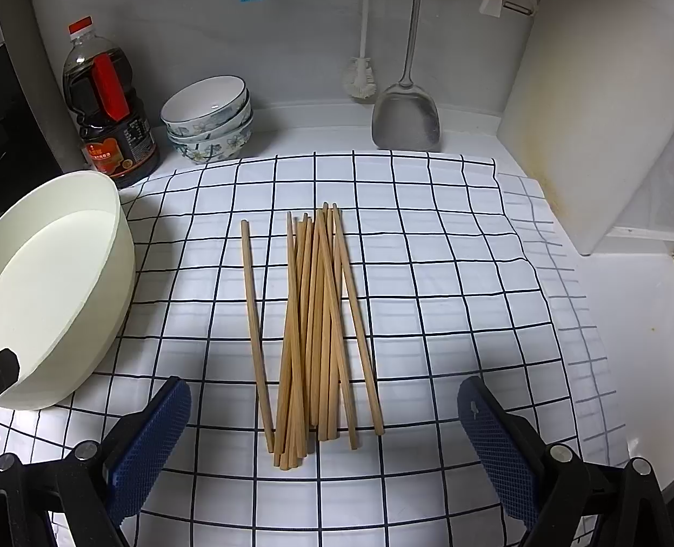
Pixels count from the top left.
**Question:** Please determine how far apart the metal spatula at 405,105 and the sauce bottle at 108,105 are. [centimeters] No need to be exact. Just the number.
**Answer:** 38

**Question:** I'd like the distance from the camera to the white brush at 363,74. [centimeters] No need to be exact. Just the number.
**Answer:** 41

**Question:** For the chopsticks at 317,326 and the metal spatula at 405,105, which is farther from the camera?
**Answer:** metal spatula

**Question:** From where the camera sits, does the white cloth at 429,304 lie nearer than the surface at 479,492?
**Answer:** no

